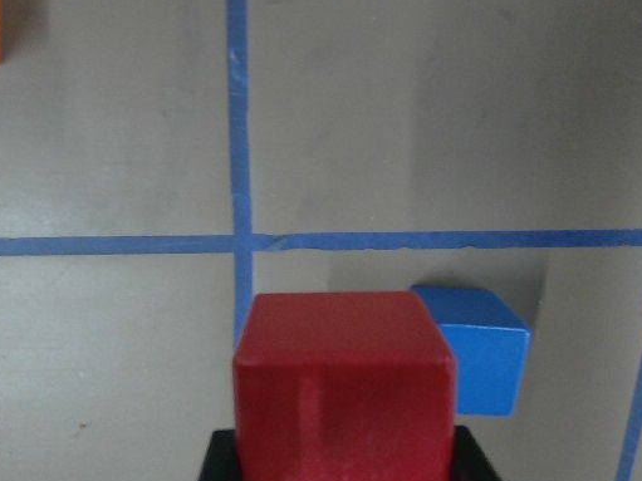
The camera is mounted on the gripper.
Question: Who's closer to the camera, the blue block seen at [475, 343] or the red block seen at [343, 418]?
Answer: red block

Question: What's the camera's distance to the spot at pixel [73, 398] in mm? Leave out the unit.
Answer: 325

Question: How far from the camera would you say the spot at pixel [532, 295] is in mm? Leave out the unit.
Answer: 331

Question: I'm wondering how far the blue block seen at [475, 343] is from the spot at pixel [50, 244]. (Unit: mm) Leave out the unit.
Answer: 221

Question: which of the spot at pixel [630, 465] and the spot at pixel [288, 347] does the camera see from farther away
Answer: spot at pixel [630, 465]

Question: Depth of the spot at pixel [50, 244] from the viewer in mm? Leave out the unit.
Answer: 299

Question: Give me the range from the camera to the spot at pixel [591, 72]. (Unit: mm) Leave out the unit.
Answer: 298

